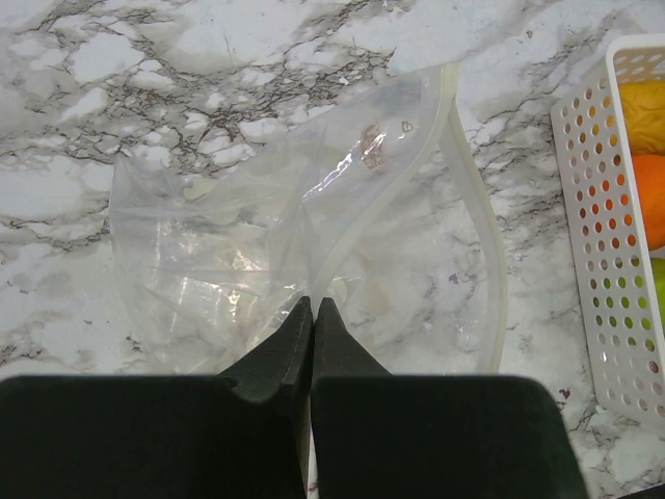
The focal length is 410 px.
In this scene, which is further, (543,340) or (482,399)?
(543,340)

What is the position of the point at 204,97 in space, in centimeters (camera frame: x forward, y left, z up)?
(34.3, 11.1, 13.3)

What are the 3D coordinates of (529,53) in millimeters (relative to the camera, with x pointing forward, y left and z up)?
(378, -181, 188)

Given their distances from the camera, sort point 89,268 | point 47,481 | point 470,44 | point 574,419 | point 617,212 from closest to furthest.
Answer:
point 47,481, point 617,212, point 89,268, point 574,419, point 470,44

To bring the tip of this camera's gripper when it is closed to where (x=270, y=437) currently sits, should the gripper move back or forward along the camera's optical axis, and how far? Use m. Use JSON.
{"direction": "back", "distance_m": 0.099}

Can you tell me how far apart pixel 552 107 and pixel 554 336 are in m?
0.203

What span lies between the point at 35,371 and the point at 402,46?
405 mm

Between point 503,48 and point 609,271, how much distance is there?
222mm

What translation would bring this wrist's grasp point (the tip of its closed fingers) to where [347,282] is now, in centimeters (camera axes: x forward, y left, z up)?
(18.8, -1.6, -0.4)

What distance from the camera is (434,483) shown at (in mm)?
28

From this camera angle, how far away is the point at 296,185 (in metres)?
0.334

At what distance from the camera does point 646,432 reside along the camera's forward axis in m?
0.348

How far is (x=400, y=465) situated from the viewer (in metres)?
0.029

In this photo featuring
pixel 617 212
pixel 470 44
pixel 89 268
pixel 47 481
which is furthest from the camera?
pixel 470 44

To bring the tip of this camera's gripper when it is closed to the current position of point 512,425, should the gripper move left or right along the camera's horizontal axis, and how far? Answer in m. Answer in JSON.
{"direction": "right", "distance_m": 0.020}

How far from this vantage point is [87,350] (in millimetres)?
311

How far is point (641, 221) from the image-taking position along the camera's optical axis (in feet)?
0.908

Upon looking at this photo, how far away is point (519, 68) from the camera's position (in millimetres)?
375

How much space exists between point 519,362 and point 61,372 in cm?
36.7

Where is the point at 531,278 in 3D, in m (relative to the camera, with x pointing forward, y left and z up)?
(0.353, -0.170, -0.020)

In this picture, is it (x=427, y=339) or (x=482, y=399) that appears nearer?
(x=482, y=399)

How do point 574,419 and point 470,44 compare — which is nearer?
point 574,419

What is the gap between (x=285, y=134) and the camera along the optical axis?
34.4 centimetres

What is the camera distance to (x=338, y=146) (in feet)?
1.102

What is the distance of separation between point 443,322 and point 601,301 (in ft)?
0.417

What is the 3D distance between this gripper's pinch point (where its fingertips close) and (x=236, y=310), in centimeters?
19.2

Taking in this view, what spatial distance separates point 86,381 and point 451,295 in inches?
13.14
